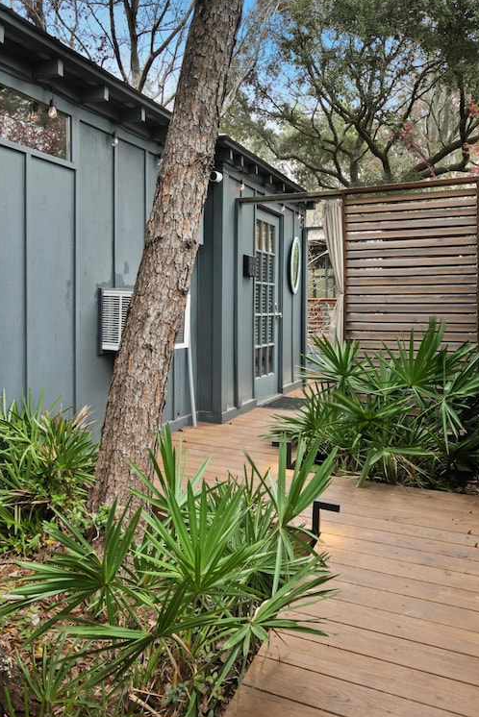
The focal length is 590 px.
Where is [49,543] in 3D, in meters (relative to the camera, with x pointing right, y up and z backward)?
(-1.00, -0.98, -3.05)

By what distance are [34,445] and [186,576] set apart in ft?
6.56

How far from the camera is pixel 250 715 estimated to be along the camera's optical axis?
1583mm

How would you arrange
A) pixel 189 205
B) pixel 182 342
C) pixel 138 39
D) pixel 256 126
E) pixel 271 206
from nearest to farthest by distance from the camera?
pixel 189 205, pixel 182 342, pixel 271 206, pixel 138 39, pixel 256 126

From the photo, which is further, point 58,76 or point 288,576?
point 58,76

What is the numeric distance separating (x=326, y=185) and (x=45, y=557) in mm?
12986

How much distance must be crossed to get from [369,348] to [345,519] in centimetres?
233

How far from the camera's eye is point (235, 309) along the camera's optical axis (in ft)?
20.4

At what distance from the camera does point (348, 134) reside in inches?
525

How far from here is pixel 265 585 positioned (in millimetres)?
2052

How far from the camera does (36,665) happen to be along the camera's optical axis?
195 centimetres

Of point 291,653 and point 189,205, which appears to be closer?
point 291,653

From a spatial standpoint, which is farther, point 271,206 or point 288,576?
point 271,206

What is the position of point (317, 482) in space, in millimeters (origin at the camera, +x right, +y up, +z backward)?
(256, -405, -1902)

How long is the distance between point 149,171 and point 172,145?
244 cm

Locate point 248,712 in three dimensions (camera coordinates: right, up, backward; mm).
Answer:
(26, -993, -1596)

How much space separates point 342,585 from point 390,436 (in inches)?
67.7

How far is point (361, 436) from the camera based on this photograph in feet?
13.1

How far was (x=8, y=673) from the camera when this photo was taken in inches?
68.1

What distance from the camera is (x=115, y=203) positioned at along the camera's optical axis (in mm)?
4592

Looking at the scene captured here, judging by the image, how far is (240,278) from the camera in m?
6.37

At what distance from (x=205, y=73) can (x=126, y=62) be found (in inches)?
370

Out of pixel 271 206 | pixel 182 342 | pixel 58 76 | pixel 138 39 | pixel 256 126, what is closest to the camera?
pixel 58 76
